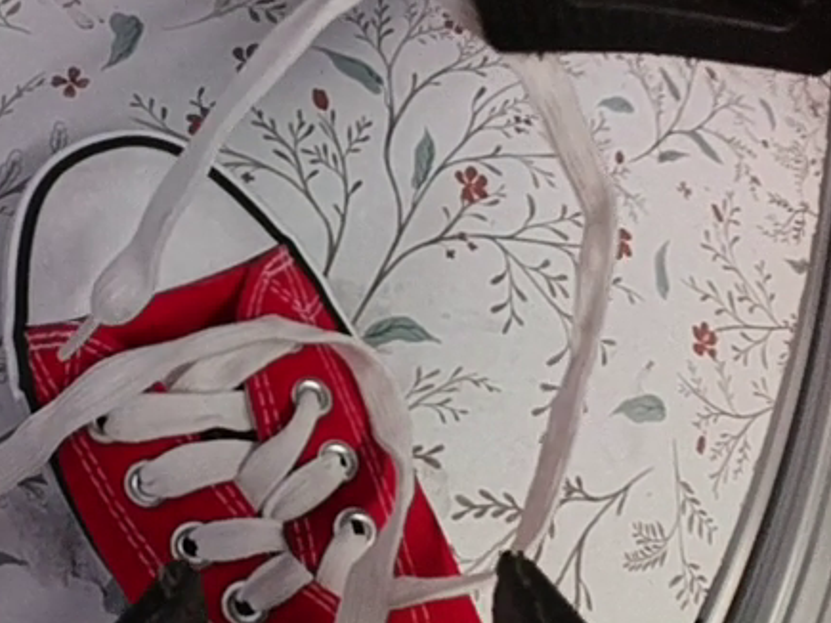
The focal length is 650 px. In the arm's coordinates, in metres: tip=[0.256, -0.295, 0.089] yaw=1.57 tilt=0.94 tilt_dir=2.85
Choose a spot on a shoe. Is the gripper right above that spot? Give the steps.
Shoe: at (214, 419)
Where the gripper would land: (299, 579)
Error right in the picture: about -0.016 m
Error up in the picture: about 0.033 m
Picture right, in the arm's axes = (cos(yaw), sin(yaw)) = (cos(1.57), sin(1.57)) = (0.001, 1.000)
Picture up, in the arm's axes = (-sin(yaw), cos(yaw)) = (-1.000, 0.001)
Move = error right * picture right + error up * picture up = -0.016 * (0.001, 1.000) + 0.033 * (-1.000, 0.001) = (-0.033, -0.016) m
Target = tip + move = (0.256, -0.295) + (-0.033, -0.016) = (0.223, -0.311) m
Distance to move = sqrt((-0.033)^2 + (-0.016)^2) = 0.037 m
Lined up (within 0.02 m)? 0.037 >= 0.02, so no
